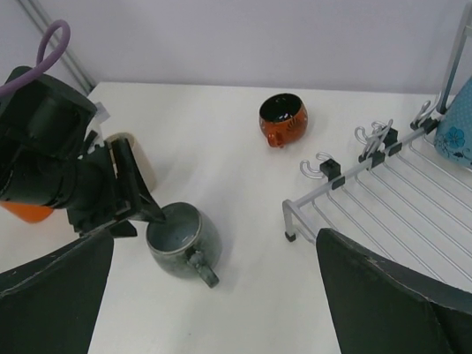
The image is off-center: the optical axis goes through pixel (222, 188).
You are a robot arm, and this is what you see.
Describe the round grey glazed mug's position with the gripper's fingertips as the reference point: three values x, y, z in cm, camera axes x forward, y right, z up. (30.5, -4.6, -5.2)
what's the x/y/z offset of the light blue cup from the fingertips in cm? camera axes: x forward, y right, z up (26.2, 30.3, 8.7)
